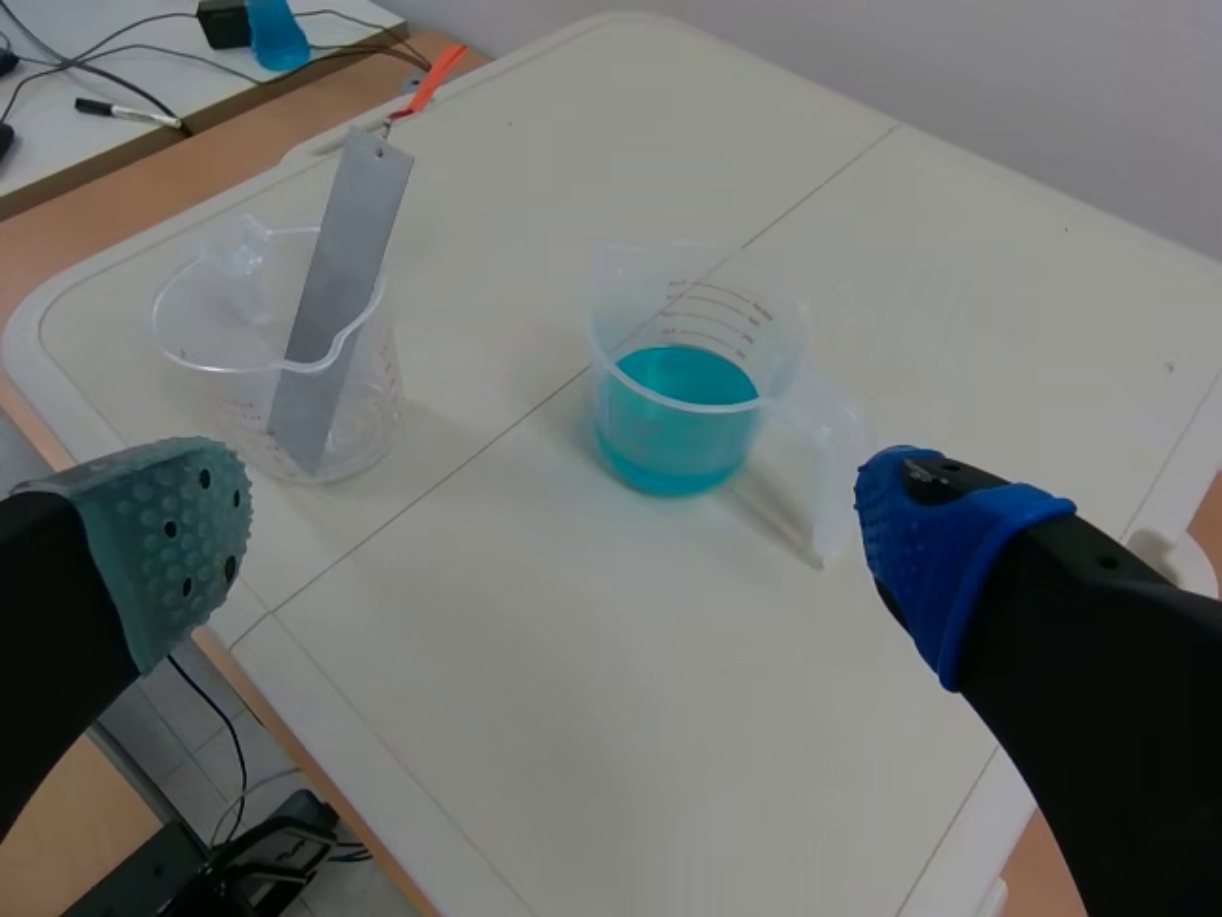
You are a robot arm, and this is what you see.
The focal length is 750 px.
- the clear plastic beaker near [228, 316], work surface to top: 8.6 centimetres
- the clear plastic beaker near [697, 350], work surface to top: 8.1 centimetres
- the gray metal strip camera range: 30.5 centimetres
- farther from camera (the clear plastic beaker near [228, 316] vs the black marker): the black marker
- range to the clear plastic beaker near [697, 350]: 36.3 centimetres
